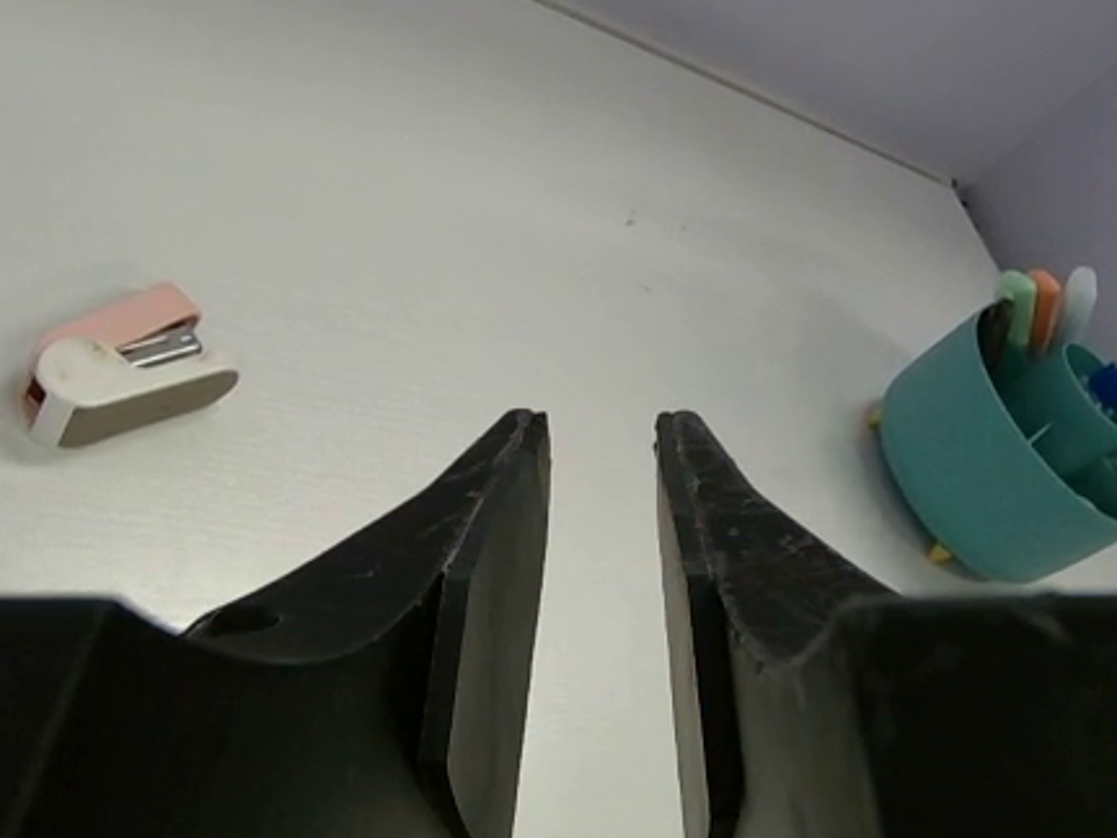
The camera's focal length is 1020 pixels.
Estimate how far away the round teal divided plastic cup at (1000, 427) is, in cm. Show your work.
Real size ≈ 13.7 cm
Endpoints: (947, 334), (1075, 559)
Size in pixels = sqrt((1075 - 947)^2 + (559 - 334)^2) = 259 px
Distance from the camera = focal length * real size / size in pixels = 1020 * 13.7 / 259 = 54.0 cm
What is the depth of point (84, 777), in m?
0.034
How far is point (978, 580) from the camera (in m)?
0.588
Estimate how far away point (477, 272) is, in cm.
48.1
